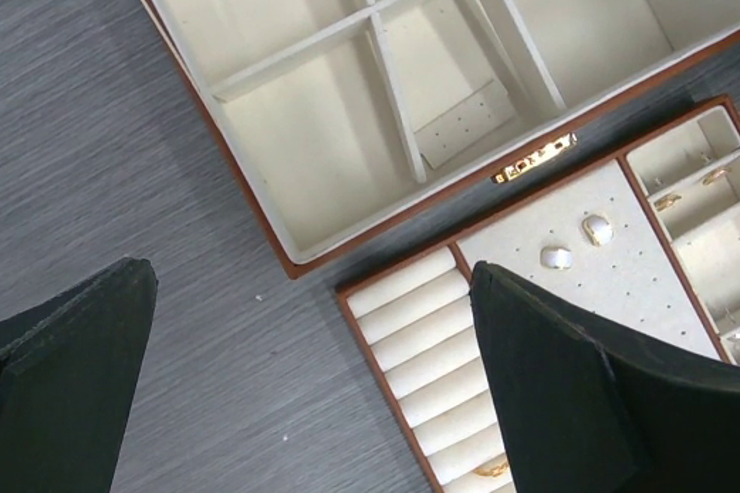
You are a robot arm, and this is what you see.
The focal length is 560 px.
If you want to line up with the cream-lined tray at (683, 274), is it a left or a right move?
right
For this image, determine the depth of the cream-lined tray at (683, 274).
roughly 265 mm
